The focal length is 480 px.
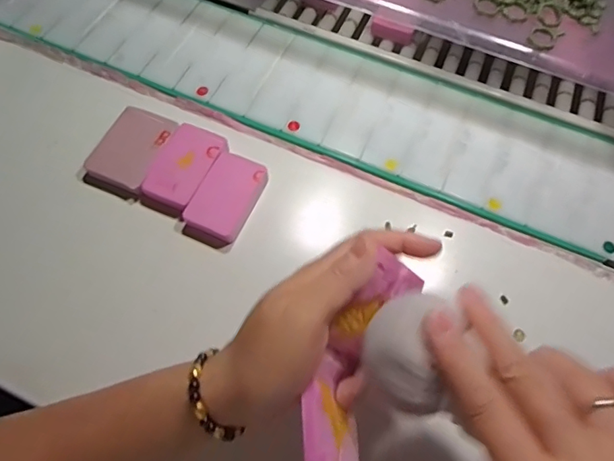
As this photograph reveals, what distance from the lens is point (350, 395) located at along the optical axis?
0.957 ft

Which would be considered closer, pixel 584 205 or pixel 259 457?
pixel 259 457

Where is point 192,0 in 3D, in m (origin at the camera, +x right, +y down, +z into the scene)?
(-0.123, -0.248, 0.493)

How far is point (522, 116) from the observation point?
0.43m

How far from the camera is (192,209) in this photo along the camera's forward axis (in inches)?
15.52

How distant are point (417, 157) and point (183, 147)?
0.20 m

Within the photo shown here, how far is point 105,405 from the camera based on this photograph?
0.29 m

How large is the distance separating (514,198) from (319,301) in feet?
0.77

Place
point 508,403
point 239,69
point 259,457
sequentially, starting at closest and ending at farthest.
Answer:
point 508,403
point 259,457
point 239,69

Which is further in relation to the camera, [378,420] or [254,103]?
[254,103]

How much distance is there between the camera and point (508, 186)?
0.41m

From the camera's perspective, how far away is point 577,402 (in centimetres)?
21.7

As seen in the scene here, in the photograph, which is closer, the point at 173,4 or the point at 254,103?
the point at 254,103

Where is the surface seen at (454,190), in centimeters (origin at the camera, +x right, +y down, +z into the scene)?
(12.7, -3.6, 40.6)

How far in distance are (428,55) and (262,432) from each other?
37.1cm

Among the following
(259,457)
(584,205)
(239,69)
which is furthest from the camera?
(239,69)

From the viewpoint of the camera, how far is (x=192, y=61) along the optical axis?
0.46 meters

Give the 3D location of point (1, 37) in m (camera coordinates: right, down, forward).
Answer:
(-0.305, -0.196, 0.476)

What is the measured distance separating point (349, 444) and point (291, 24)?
397 millimetres

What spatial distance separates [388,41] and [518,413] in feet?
1.25

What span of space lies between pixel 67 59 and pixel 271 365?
1.253 ft

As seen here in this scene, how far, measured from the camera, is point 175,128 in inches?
16.63

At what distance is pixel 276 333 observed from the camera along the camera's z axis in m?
0.26
